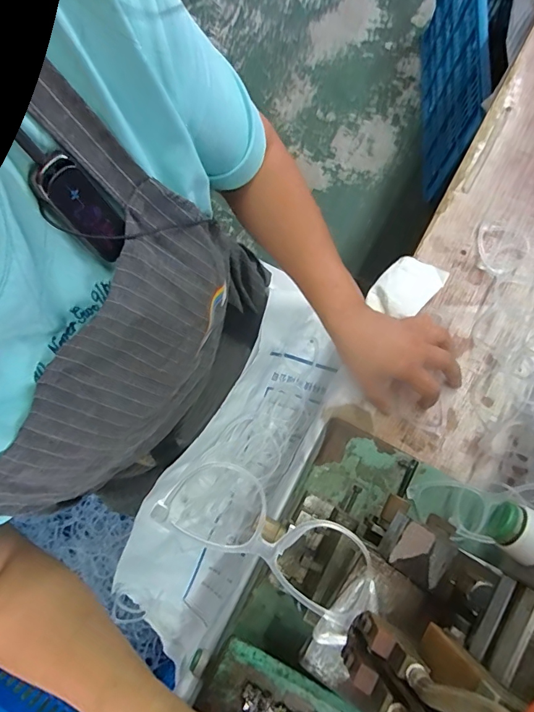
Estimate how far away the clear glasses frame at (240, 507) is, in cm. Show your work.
Edge pixels: (188, 470), (373, 611)
True size ~ 14.1 cm
Size in the image = sqrt((373 - 188)**2 + (611 - 470)**2) = 233 px
Focal length ~ 420 px
Depth = focal length * true size / size in the image = 420 * 14.1 / 233 = 25.4 cm
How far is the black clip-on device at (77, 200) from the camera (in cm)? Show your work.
Edge pixels: (35, 166), (118, 257)
True size ~ 6.7 cm
Size in the image = sqrt((118 - 35)**2 + (257 - 166)**2) = 123 px
Depth = focal length * true size / size in the image = 420 * 6.7 / 123 = 22.9 cm
